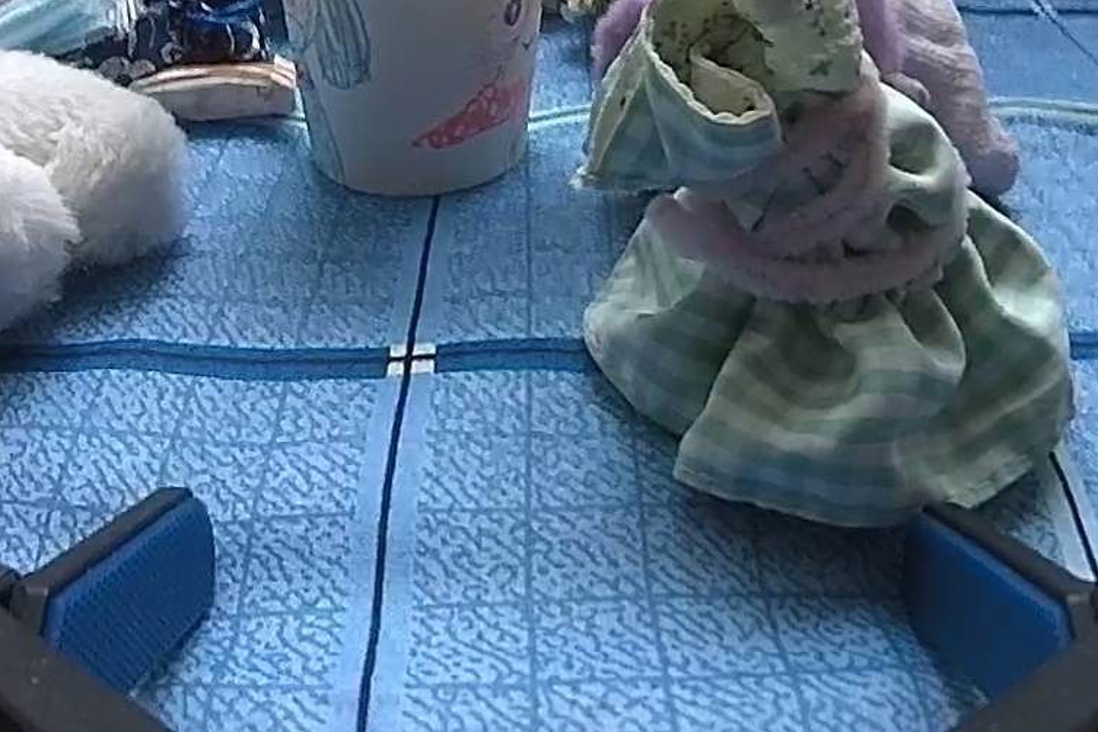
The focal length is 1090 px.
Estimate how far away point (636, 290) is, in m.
0.18
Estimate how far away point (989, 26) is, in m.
0.37
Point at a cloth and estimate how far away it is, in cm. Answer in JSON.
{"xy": [842, 339], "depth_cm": 15.4}
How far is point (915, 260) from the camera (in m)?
0.16
